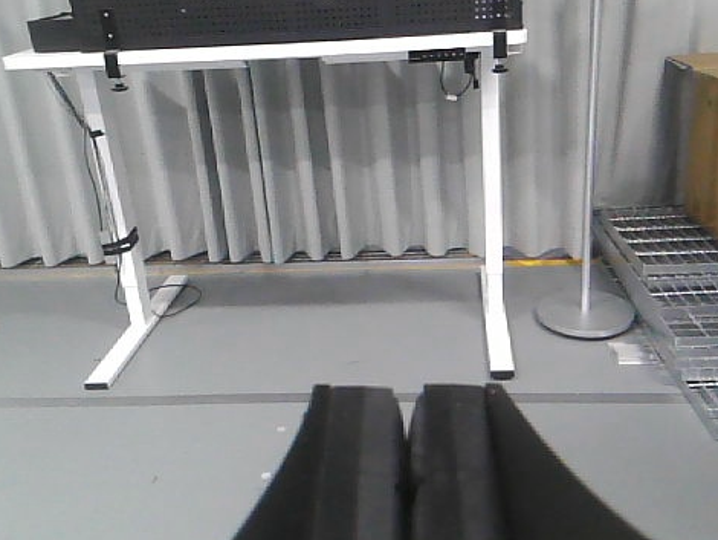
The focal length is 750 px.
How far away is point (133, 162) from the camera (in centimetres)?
260.2

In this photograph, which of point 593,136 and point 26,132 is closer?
point 593,136

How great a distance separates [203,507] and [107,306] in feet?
3.609

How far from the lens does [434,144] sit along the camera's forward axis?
244.0 centimetres

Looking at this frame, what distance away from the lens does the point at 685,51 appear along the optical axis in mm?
2342

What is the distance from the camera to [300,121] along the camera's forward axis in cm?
243.3

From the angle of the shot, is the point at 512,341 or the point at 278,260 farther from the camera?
the point at 278,260

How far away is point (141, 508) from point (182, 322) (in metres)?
0.839

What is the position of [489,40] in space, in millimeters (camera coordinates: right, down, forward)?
(283, -499, 1609)

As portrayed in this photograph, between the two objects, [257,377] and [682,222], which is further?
[682,222]

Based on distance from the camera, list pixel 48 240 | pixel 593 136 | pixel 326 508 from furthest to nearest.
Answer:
pixel 48 240
pixel 593 136
pixel 326 508

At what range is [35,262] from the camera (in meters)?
2.815

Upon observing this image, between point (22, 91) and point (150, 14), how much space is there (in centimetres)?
106.6

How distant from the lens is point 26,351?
222.9 centimetres

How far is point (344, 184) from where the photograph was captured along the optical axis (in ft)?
8.252

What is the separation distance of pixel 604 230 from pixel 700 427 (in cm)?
90.2

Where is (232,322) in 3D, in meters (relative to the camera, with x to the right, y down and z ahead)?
(-0.377, 0.155, 2.302)

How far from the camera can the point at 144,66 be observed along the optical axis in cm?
177.0

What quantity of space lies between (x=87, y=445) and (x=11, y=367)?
1.690 feet

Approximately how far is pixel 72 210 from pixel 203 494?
1467mm

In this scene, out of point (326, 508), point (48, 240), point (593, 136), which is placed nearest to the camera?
point (326, 508)

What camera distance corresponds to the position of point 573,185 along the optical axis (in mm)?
2420

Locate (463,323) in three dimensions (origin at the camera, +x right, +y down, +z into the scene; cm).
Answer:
(30.2, 15.5, 216.9)
